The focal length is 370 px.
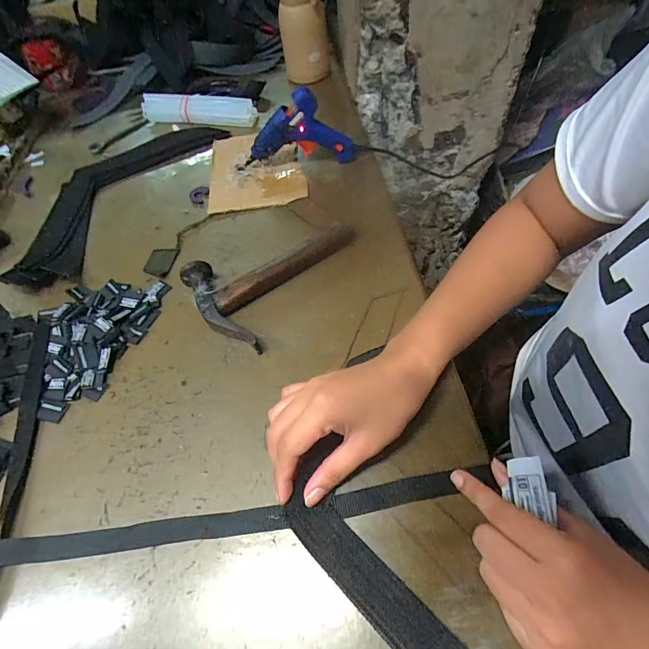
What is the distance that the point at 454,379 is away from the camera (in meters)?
0.308

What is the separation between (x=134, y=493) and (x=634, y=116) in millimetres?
432

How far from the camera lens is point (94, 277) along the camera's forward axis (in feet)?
1.388

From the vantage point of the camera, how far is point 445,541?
0.256 m

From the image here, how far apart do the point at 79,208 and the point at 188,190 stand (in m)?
0.136

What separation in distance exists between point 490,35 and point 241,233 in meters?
0.389

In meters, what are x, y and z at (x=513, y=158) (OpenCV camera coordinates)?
(0.378, -0.331, 0.747)

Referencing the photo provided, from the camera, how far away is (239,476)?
292 millimetres

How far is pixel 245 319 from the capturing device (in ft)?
1.243

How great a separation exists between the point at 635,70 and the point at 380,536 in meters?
0.344

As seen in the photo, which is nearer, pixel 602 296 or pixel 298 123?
pixel 602 296

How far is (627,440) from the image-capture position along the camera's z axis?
0.221 m

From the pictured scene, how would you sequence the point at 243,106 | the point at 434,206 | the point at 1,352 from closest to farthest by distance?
the point at 1,352 → the point at 243,106 → the point at 434,206

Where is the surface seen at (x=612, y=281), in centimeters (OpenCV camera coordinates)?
(17.1, -2.6, 22.3)

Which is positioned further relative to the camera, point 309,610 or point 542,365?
point 542,365

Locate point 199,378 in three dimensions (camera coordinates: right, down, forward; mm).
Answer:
(-115, 49, 344)

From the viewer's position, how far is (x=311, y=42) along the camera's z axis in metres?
0.661

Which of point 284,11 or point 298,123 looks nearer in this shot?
point 298,123

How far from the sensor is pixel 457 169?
610mm

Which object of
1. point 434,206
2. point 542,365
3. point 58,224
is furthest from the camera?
point 434,206

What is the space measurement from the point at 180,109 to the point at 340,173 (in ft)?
1.007

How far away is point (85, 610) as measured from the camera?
0.826ft

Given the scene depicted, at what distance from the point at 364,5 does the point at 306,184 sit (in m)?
0.213
